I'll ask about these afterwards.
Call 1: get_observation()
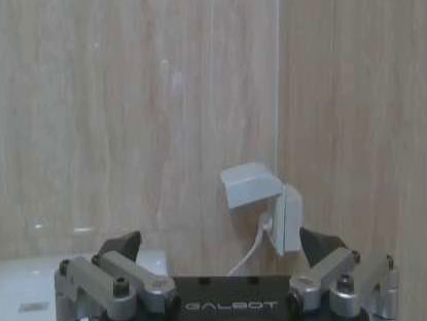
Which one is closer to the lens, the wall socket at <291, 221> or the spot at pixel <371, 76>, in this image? spot at pixel <371, 76>
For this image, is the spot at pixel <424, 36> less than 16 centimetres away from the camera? No.
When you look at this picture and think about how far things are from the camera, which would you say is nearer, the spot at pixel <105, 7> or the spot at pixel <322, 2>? spot at pixel <322, 2>
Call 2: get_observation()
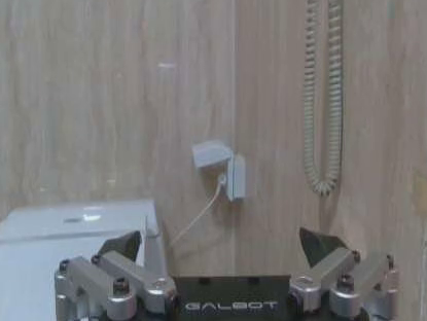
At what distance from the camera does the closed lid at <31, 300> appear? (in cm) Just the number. 66.8
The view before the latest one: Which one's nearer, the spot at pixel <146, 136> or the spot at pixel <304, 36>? spot at pixel <304, 36>
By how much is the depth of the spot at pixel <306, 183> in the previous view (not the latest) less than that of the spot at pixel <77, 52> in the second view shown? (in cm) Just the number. 39.1
